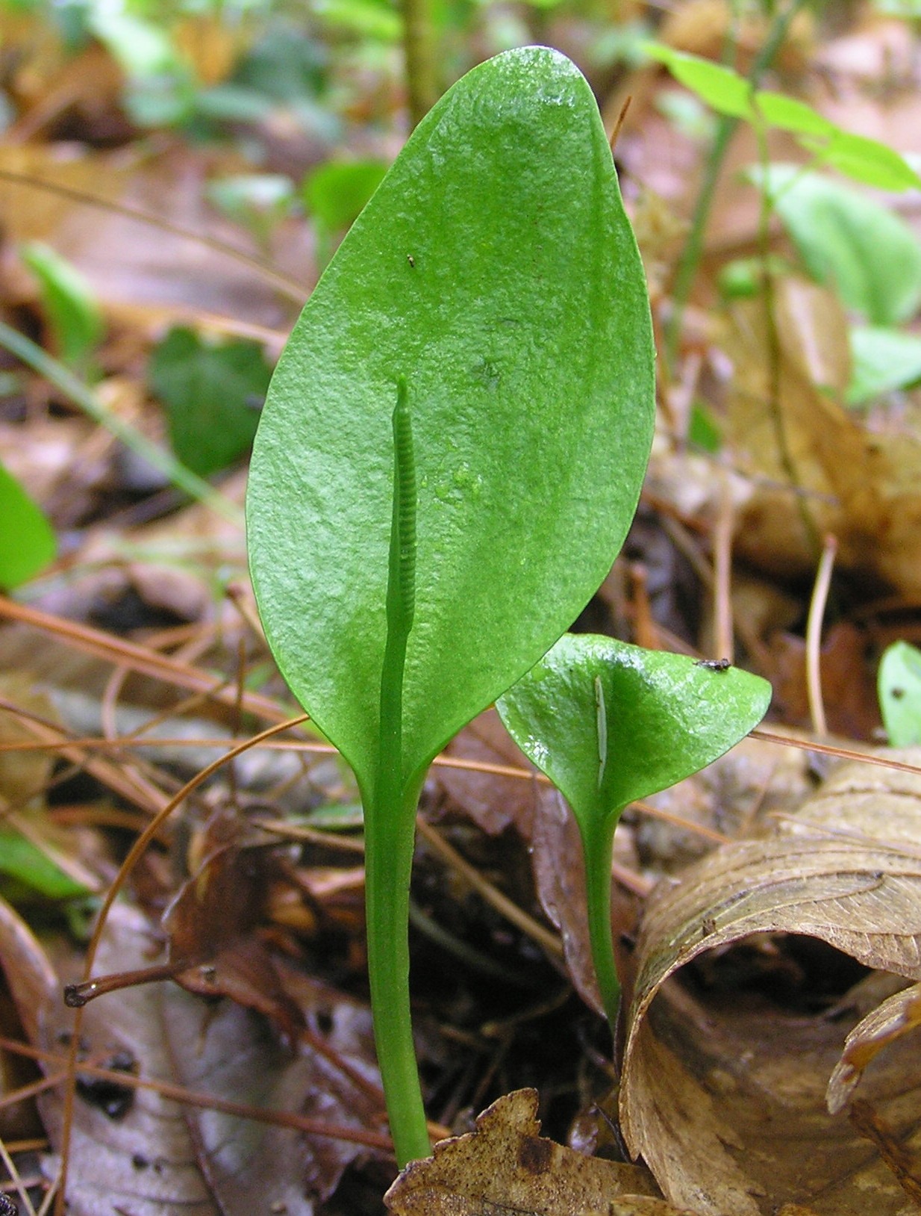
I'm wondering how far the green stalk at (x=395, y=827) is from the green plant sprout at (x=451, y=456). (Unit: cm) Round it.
4 cm
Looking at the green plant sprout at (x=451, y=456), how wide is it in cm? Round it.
4 cm
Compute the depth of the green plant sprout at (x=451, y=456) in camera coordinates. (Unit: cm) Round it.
16 cm
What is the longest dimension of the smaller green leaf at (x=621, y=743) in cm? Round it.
4 cm
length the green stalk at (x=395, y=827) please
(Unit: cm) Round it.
8 cm
